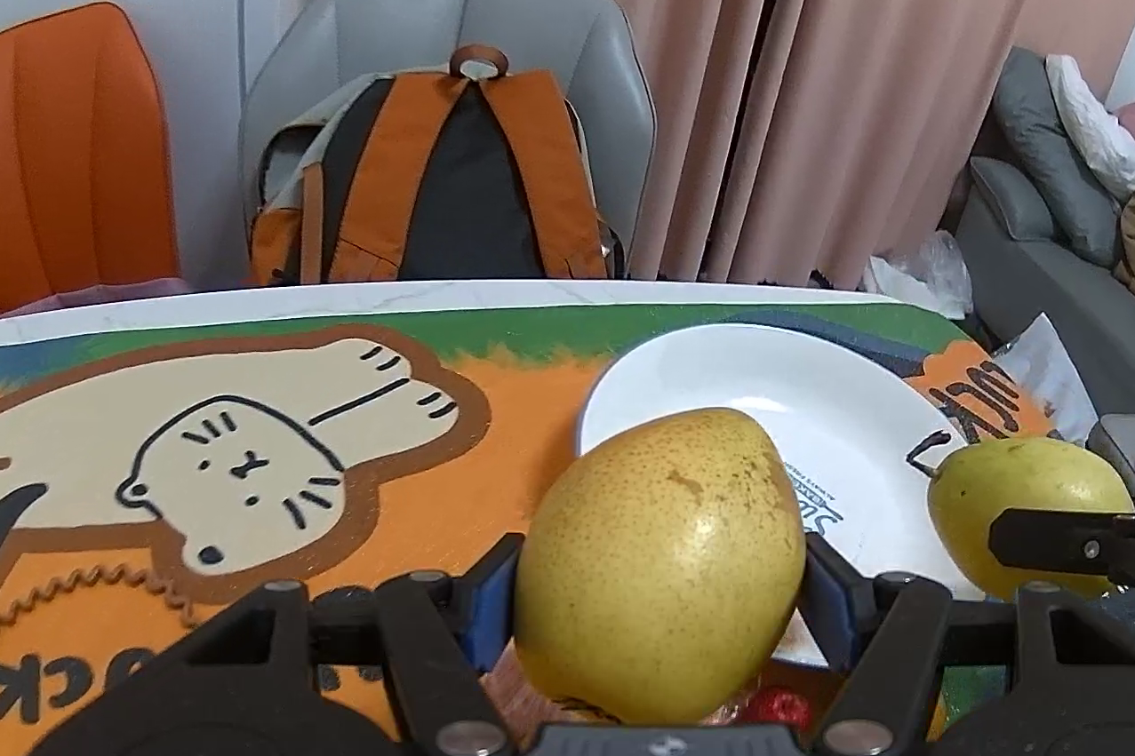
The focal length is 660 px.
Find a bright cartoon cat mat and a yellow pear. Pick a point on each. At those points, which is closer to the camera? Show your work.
Bright cartoon cat mat: at (228, 472), depth ~ 26.7 cm
Yellow pear: at (664, 565), depth ~ 11.1 cm
Depths: 11.1 < 26.7
Closer: yellow pear
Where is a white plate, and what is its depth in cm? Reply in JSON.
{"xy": [788, 383], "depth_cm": 36.8}
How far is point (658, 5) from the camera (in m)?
1.30
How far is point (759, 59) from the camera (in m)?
1.45
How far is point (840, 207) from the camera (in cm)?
185.3
